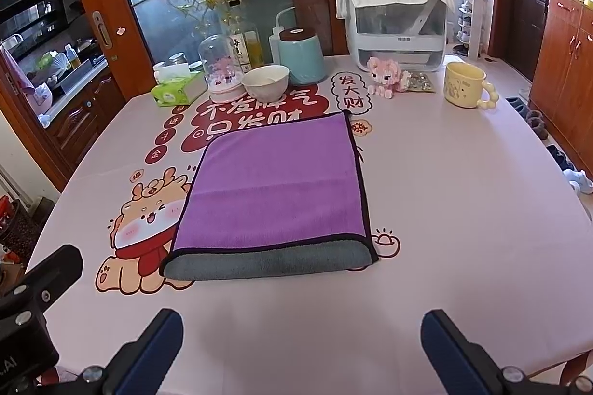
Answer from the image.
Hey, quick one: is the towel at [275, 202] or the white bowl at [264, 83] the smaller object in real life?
The white bowl.
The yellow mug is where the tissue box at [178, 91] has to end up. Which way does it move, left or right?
Right.
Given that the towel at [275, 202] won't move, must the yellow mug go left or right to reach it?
Left.
